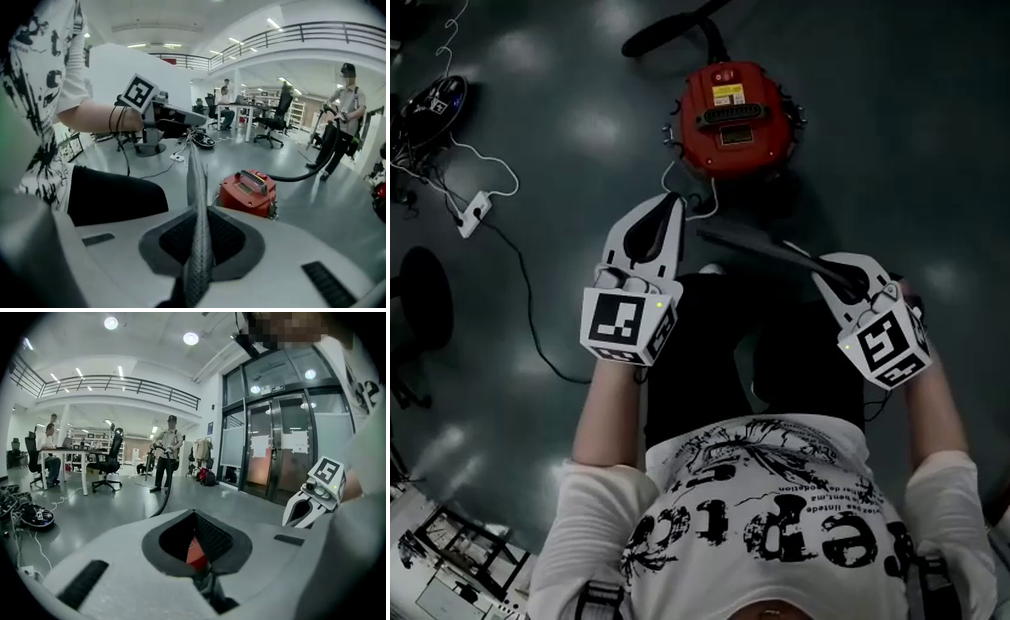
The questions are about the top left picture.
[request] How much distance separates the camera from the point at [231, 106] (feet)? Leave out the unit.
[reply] 6.8
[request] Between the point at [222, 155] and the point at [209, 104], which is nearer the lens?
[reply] point at [222, 155]
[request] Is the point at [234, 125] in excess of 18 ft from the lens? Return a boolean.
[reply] false
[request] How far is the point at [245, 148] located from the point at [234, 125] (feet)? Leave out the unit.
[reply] 6.9
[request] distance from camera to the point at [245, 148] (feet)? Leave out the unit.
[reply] 5.5
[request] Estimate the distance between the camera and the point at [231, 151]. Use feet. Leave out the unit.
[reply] 5.2
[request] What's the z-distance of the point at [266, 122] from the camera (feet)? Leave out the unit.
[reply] 5.3
